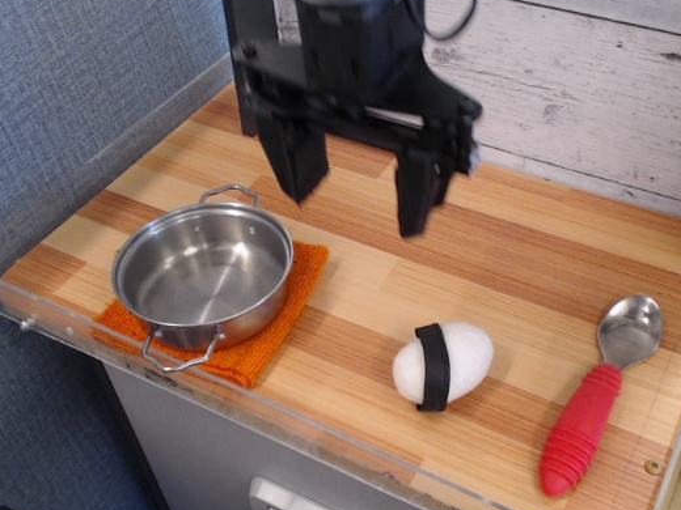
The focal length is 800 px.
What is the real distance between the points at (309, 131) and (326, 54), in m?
0.062
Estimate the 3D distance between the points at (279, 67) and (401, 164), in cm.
6.0
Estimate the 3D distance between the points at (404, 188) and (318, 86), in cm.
5.0
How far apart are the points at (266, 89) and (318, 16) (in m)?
0.055
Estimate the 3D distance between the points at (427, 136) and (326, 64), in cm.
4.5
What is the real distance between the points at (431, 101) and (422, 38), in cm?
3.7
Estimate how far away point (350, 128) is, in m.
0.311
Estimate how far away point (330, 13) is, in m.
0.265
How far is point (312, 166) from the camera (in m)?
0.348
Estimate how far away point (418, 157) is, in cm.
29.3
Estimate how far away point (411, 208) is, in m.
0.315
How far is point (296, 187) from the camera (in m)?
0.341
